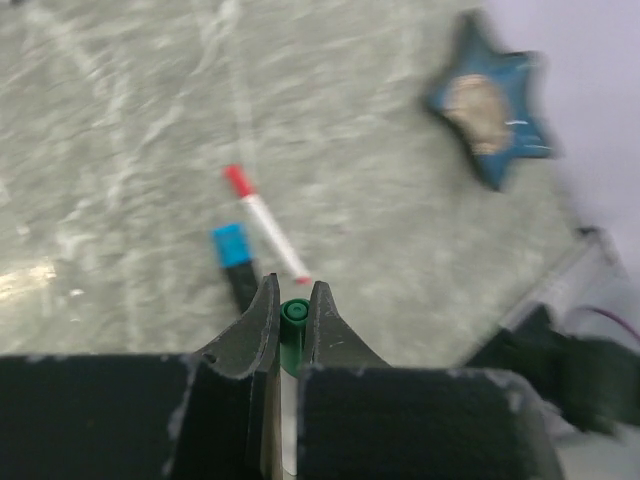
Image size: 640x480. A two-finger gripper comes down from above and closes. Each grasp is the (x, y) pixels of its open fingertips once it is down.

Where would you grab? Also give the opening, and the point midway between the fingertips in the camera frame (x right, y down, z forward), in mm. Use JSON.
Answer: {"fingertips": [[251, 228], [273, 214]], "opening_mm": 25, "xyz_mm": [-50, -19, 351]}

